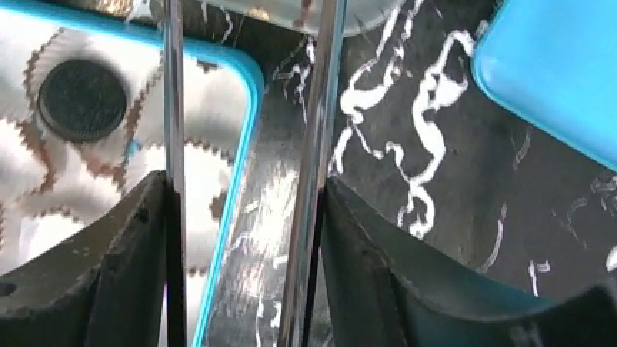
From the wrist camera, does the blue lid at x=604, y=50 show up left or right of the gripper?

Right, as far as I can tell.

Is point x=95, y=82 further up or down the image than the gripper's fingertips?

In the image, point x=95, y=82 appears further up.

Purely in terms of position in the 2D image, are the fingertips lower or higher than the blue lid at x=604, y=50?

In the 2D image, the fingertips appear lower than the blue lid at x=604, y=50.

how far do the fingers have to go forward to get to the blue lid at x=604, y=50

That'd be 13.4 cm.

